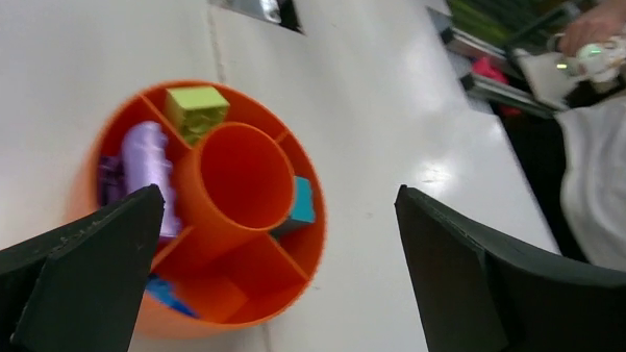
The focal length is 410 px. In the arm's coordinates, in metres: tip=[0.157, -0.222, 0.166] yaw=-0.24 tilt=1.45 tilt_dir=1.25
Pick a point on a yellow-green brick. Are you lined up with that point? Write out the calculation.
Yellow-green brick: at (194, 108)
Where the gripper would land if it went straight down: (158, 281)
Offset right in the image ≈ -0.014 m (measured parallel to the ground, though from here the point appears right of the landing spot)
Offset up in the image ≈ 0.083 m
Image right, in the arm's axes = (cos(yaw), sin(yaw)) = (cos(-0.24), sin(-0.24)) = (0.971, -0.238)
Image up, in the arm's axes = (-sin(yaw), cos(yaw)) = (0.238, 0.971)
Move = offset right × image right + offset up × image up = -0.014 × (0.971, -0.238) + 0.083 × (0.238, 0.971) = (0.006, 0.084) m
Target = tip + move = (0.157, -0.222) + (0.006, 0.084) = (0.163, -0.138) m
Distance to move = √(0.006² + 0.084²) = 0.084 m
Lined up (within 0.02 m)? 0.084 ≥ 0.02, so no
